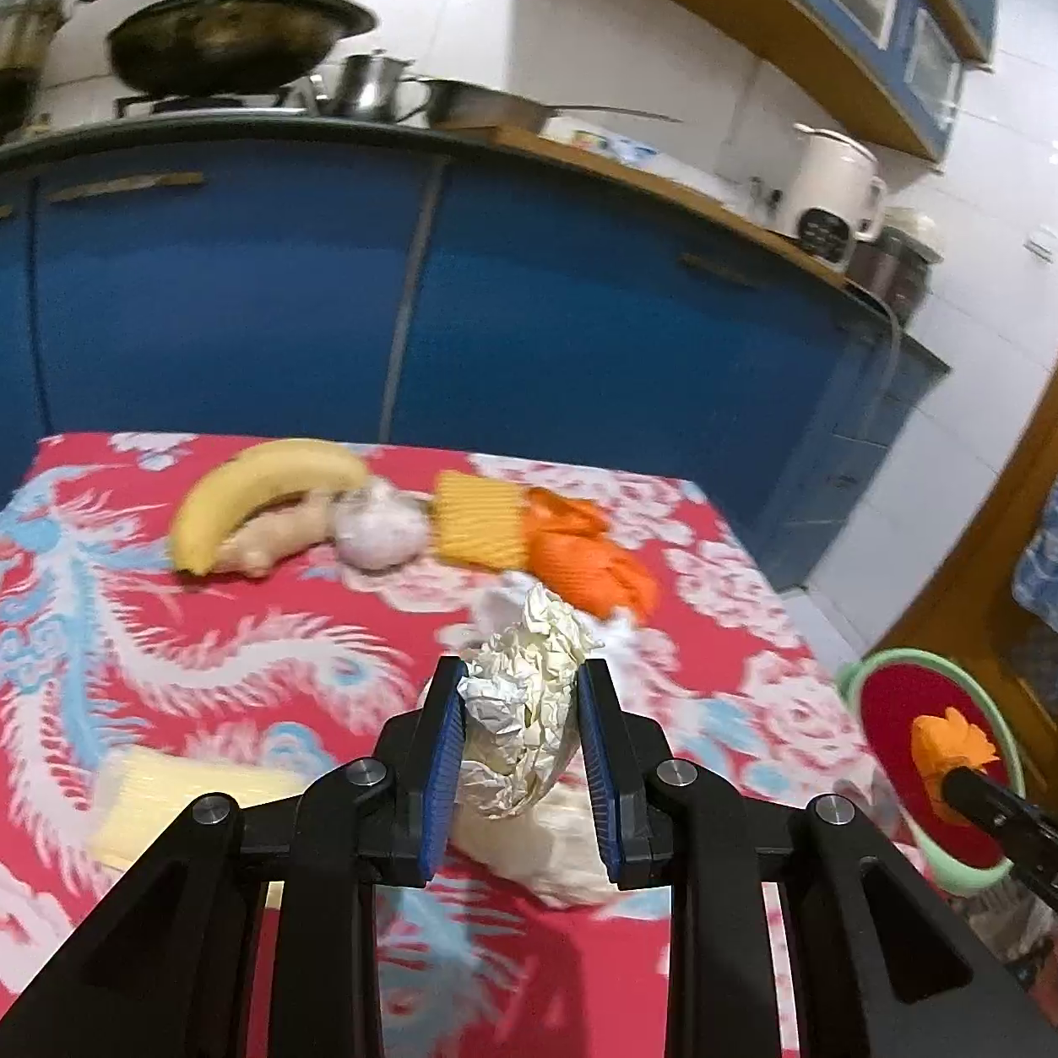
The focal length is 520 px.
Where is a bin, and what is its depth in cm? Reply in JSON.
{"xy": [876, 695], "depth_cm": 40.2}
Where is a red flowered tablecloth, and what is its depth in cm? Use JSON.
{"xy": [116, 627], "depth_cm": 19.9}
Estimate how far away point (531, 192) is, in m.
0.42
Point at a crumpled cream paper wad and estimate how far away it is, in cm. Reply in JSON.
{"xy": [526, 712], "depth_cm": 11.2}
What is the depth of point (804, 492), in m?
1.02
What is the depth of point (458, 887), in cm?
16.4
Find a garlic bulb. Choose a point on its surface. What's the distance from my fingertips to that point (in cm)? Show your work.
Where the fingertips would meet: at (526, 673), depth: about 13.1 cm
Garlic bulb: at (380, 528), depth: about 26.8 cm
Ahead = object depth - fingertip depth = 26.8 - 13.1 = 13.7 cm
Right of the fingertips: about -7.7 cm
Down from the fingertips: about -4.0 cm
Straight-line distance = sqrt(ahead^2 + right^2 + down^2) = sqrt(13.7^2 + (-7.7)^2 + (-4.0)^2) = 16.2 cm
